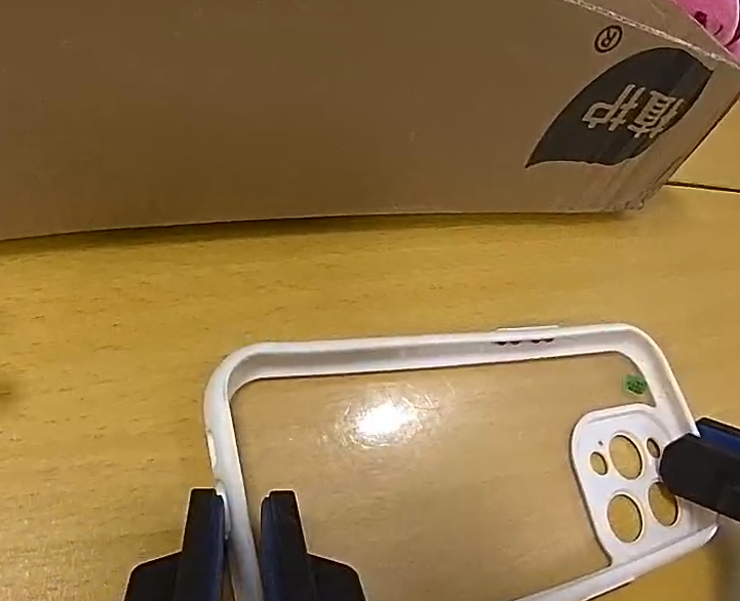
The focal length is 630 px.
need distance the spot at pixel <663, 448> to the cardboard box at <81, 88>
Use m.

0.185 m

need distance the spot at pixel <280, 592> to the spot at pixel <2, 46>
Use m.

0.105 m

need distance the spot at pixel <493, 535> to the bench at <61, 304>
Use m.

0.121 m

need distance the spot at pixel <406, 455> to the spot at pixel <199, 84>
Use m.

0.098 m

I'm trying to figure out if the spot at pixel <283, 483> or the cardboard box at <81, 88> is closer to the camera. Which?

the cardboard box at <81, 88>

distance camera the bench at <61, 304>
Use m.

0.139 m

